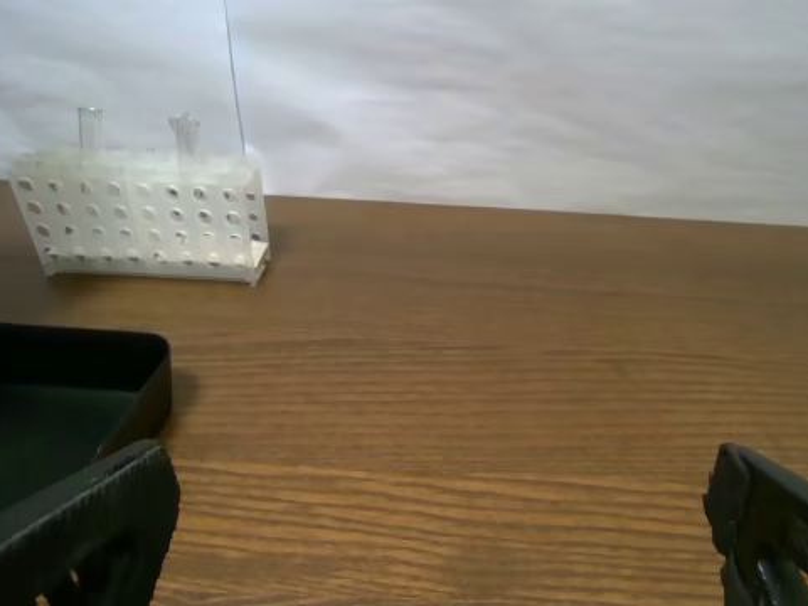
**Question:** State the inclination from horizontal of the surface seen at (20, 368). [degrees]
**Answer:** about 84°

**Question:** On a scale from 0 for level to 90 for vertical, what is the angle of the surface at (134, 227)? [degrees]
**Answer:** about 89°

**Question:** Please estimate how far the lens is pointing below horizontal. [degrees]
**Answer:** about 33°

